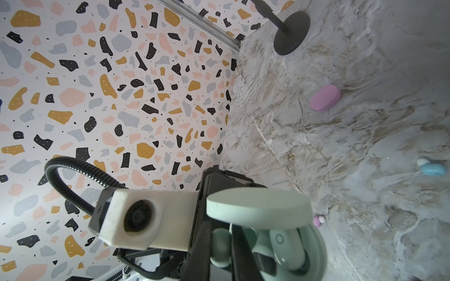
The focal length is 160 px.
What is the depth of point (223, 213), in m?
0.07
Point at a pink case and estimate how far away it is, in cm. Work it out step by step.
Location: (327, 96)
Endpoints: (318, 90), (331, 106)
Span in pixels = √((331 − 318)² + (106 − 90)²) = 21 px
True span ≈ 4.5 cm
Depth = focal length × true span ÷ span in pixels = 160 × 4.5 ÷ 21 = 34.3 cm
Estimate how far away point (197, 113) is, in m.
0.71
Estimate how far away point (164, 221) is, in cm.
12.9
